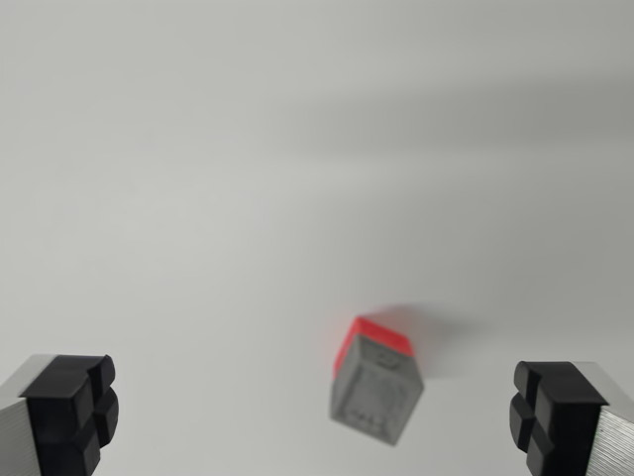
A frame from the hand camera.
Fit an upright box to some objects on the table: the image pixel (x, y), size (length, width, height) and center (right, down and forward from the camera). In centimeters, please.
- red and gray box: [377, 385]; [6.0, 5.6, 10.4]; [4.6, 11.1, 42.7] cm

